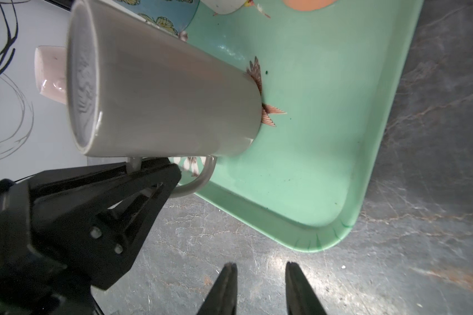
After the wrist spins the camera 360 degrees about its viewing axis, where does the green tray at (x=317, y=129) appear, left or right?
Right

Which side of the grey mug at (x=161, y=95) do I put my fingers on to slide it closer to the gripper, left or right, in the camera view?
Left

